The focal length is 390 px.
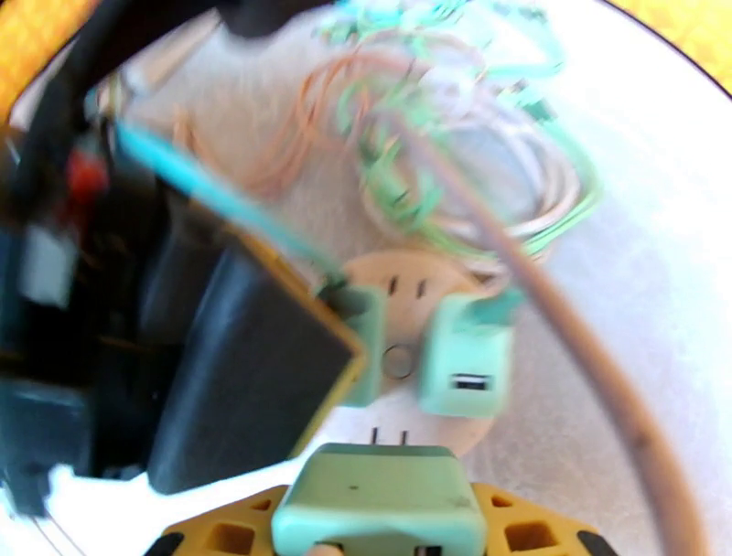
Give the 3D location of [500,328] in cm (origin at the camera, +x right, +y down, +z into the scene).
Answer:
(3.8, 0.9, 11.6)

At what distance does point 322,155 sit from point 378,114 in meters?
0.046

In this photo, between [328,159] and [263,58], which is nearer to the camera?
[328,159]

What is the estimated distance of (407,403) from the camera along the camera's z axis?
162 millimetres

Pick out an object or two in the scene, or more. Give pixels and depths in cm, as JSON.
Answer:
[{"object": "green plug", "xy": [380, 498], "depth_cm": 6.6}, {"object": "round socket", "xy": [416, 279], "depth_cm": 17.4}]

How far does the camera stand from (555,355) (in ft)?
0.634

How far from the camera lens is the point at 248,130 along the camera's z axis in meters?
0.228

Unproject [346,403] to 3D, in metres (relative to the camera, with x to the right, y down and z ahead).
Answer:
(-0.011, 0.034, 0.123)

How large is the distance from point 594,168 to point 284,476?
26.9 cm

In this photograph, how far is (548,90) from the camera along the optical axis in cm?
23.5

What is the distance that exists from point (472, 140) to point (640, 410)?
19.8cm

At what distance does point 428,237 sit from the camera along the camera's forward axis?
204 mm

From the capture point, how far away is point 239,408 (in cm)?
7.0

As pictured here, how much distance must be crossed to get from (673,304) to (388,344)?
7.70 inches

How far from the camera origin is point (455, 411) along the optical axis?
120 millimetres

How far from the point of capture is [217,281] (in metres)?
0.056

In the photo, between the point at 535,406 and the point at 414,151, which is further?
the point at 414,151

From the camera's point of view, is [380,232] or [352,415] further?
[380,232]
